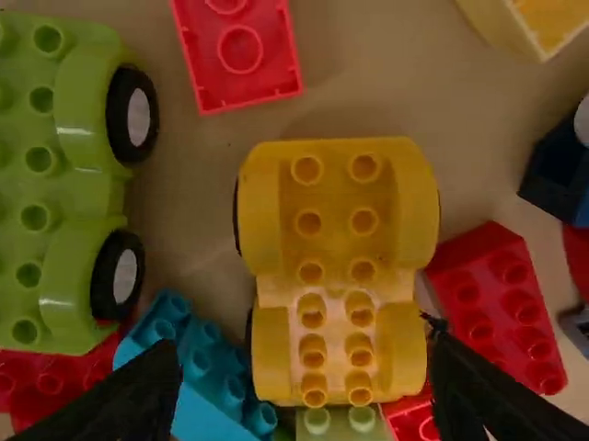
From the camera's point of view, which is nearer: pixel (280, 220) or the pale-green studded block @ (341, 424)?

pixel (280, 220)

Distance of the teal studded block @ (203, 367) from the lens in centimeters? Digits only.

12.0

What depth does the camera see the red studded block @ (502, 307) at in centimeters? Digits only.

12.2

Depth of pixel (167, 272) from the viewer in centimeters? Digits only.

13.9

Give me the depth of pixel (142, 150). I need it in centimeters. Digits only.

11.0

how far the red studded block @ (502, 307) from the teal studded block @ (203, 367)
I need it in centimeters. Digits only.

10.4

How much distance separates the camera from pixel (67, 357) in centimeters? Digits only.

12.1

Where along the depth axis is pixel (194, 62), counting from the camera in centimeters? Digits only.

10.6

